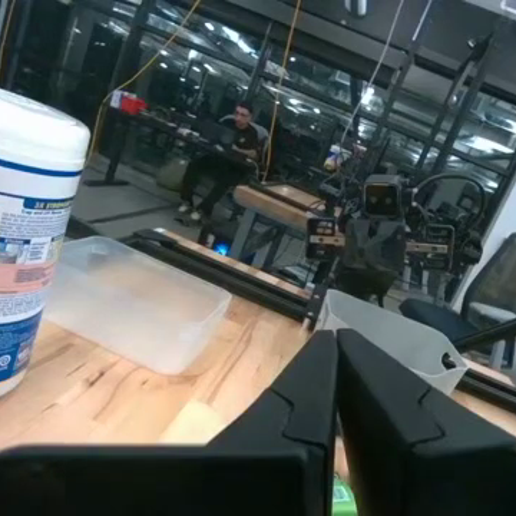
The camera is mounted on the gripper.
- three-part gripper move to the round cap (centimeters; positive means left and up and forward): (+17.6, +3.6, +19.0)
